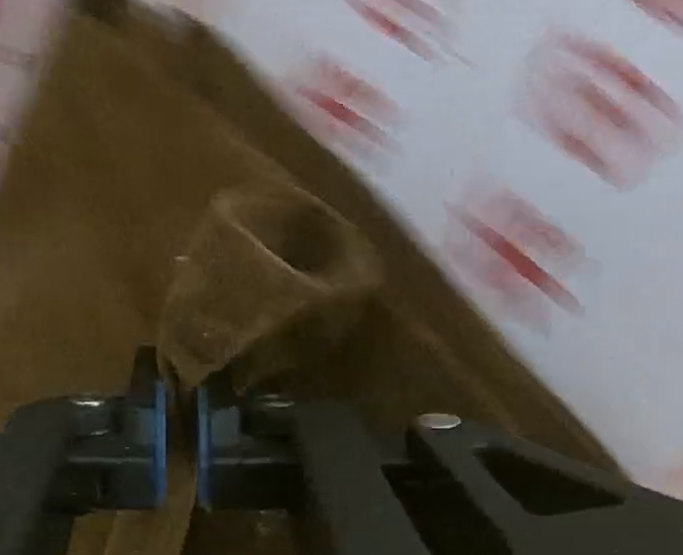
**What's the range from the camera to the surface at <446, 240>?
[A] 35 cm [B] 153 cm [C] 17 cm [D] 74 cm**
C

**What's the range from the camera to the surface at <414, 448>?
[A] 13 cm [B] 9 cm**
B

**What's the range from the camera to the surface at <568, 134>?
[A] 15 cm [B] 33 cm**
A

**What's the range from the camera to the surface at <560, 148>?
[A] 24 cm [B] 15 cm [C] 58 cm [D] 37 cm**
B

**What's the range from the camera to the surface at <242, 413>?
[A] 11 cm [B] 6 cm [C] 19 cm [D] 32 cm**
A

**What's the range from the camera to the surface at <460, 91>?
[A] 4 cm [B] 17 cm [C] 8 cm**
B

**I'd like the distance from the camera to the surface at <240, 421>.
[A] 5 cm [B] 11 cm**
B

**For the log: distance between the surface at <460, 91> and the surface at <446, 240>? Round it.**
3 cm.

